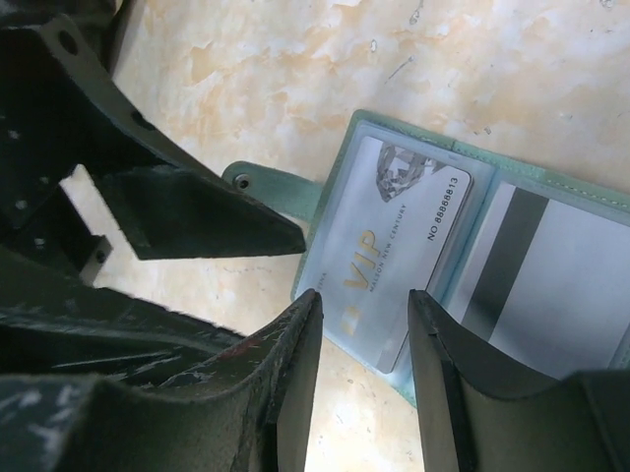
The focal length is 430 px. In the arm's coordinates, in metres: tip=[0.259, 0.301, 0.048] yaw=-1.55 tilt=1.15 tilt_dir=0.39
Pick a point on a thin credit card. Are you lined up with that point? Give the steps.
Thin credit card: at (405, 191)
Spot straight below the gripper: (402, 298)
Gap right in the picture ≈ 0.003 m
Gap up in the picture ≈ 0.042 m
Picture right, in the arm's axes = (cos(yaw), sin(yaw)) = (cos(-1.55), sin(-1.55)) = (0.021, -1.000)
Picture up, in the arm's axes = (-sin(yaw), cos(yaw)) = (1.000, 0.021)
Move = gap right × picture right + gap up × picture up = 0.003 × (0.021, -1.000) + 0.042 × (1.000, 0.021) = (0.042, -0.002) m
Goal = tip + move = (0.259, 0.301) + (0.042, -0.002) = (0.301, 0.299) m
Distance to move = √(0.042² + (-0.002)²) = 0.042 m
Lined up (within 0.02 m)? 0.042 ≥ 0.02, so no
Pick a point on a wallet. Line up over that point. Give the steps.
Wallet: at (582, 274)
Spot straight below the gripper: (402, 298)
Gap right in the picture ≈ 0.065 m
Gap up in the picture ≈ 0.007 m
Picture right, in the arm's axes = (cos(yaw), sin(yaw)) = (cos(-1.55), sin(-1.55)) = (0.021, -1.000)
Picture up, in the arm's axes = (-sin(yaw), cos(yaw)) = (1.000, 0.021)
Move = gap right × picture right + gap up × picture up = 0.065 × (0.021, -1.000) + 0.007 × (1.000, 0.021) = (0.008, -0.065) m
Goal = tip + move = (0.259, 0.301) + (0.008, -0.065) = (0.267, 0.236) m
Distance to move = √(0.008² + (-0.065)²) = 0.065 m
Lined up already (within 0.02 m)? 0.065 ≥ 0.02, so no
